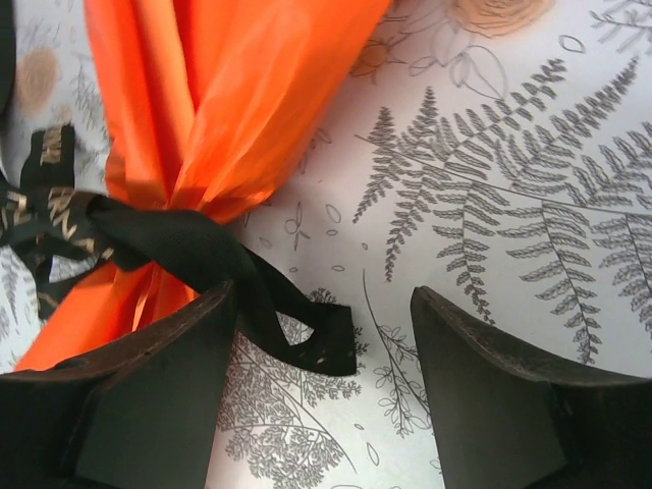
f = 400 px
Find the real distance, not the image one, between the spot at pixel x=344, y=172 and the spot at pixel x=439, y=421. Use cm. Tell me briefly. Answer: Roughly 10.3 centimeters.
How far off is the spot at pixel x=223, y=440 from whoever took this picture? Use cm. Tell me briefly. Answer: The camera is 18.6 centimeters from the spot at pixel x=223, y=440.
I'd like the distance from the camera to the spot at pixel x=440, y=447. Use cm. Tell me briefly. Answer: Maybe 11.3 centimeters.
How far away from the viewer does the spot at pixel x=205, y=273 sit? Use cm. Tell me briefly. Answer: Roughly 14.9 centimeters from the viewpoint.
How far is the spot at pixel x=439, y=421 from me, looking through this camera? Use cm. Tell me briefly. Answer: Roughly 11.3 centimeters.
